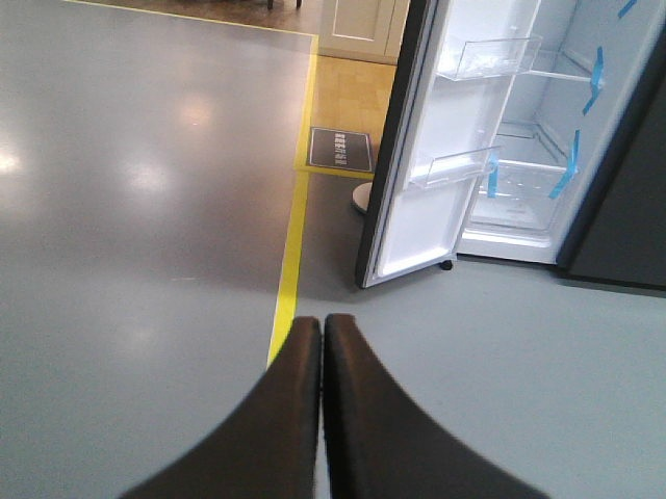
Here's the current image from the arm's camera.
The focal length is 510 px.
Q: please estimate depth for pixel 40,101
Report lengths in m. Leave out the unit.
A: 2.5
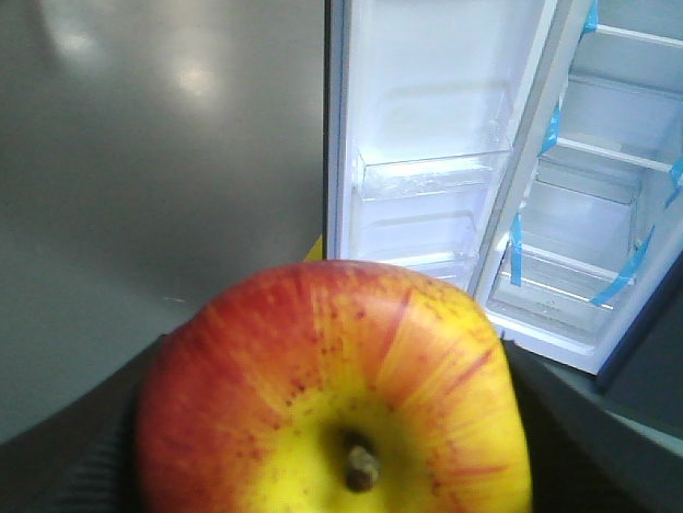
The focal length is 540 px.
Q: please estimate depth for pixel 215,25
Report lengths in m. Leave out the unit.
A: 3.0
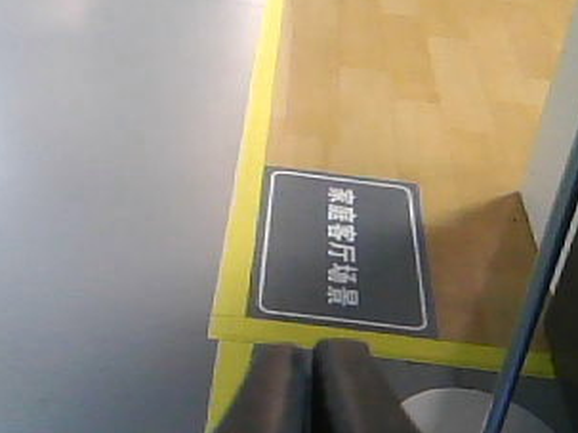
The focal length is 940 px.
Q: please estimate depth for pixel 453,163
Report lengths in m. Leave out the unit.
A: 2.0
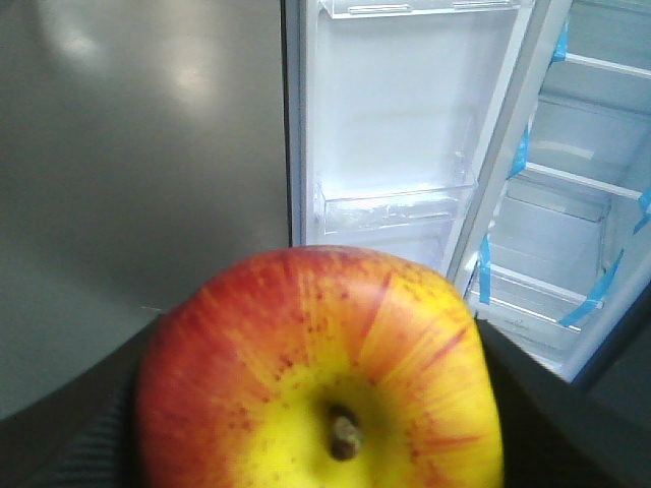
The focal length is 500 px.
Q: please estimate depth for pixel 466,92
Report lengths in m. Leave out the unit.
A: 0.8
